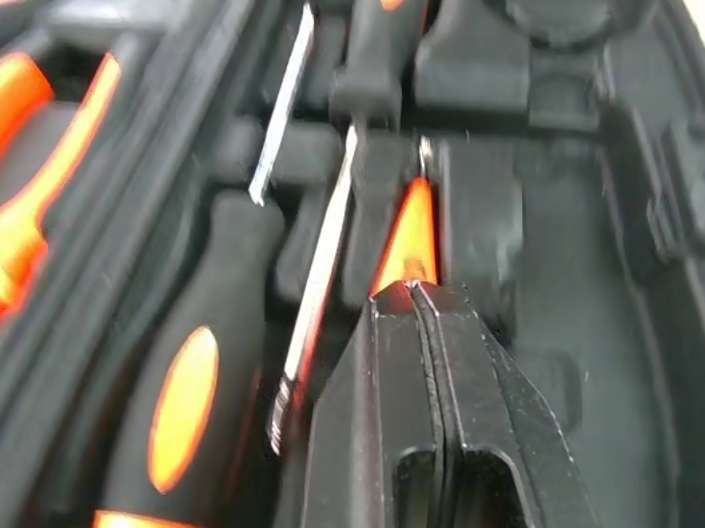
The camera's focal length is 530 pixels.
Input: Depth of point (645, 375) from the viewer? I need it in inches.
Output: Approximately 4.8 in.
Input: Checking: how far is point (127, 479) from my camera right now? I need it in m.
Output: 0.095 m from the camera.
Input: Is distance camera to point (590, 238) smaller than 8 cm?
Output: No.
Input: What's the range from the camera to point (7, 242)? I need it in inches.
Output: That's 4.9 in.
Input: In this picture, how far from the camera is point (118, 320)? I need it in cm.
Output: The camera is 11.3 cm from point (118, 320).
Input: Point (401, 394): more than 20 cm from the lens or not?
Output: No.
